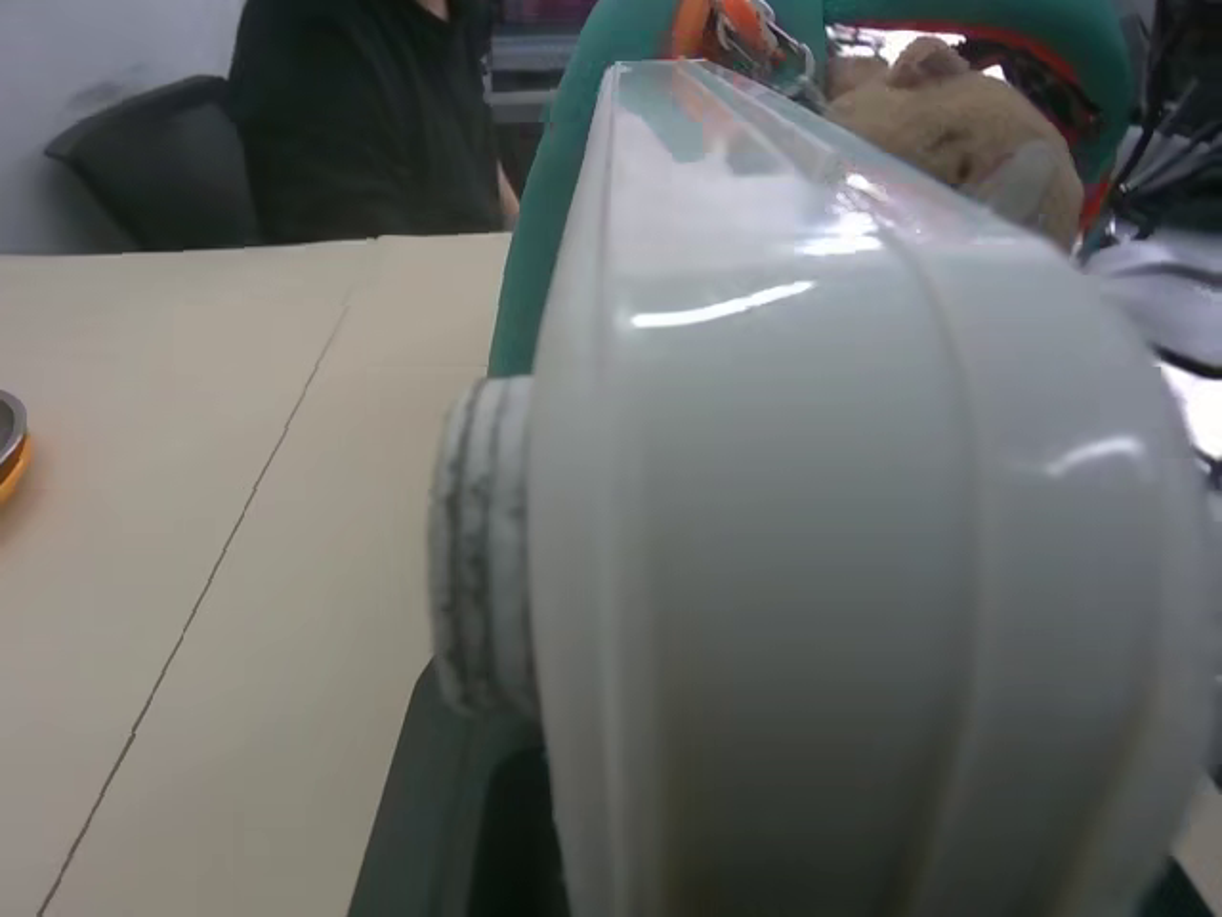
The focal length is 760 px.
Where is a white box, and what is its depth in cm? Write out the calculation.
Position in the image: (841, 535)
Edge pixels: (531, 489), (1203, 489)
Apparent span = 1203 - 531 = 672 px
Real span: about 4.2 cm
Depth = focal length * real span / apparent span = 760 * 4.2 / 672 = 4.8 cm
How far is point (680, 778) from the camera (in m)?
0.05
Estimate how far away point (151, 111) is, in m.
0.84
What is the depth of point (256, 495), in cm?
42.6
